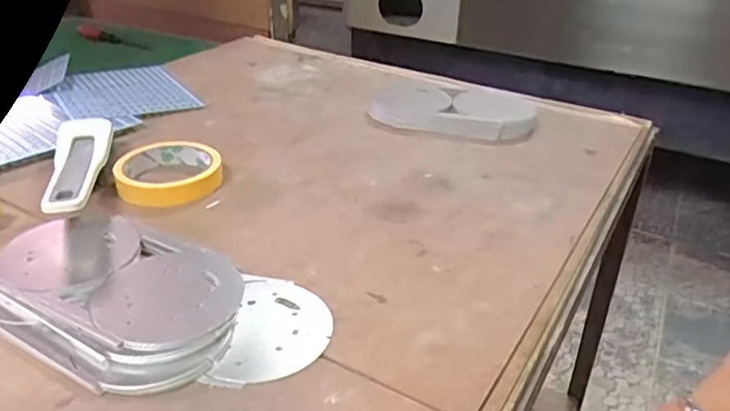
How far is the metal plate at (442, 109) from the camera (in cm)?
71.7
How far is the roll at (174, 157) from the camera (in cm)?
57.3
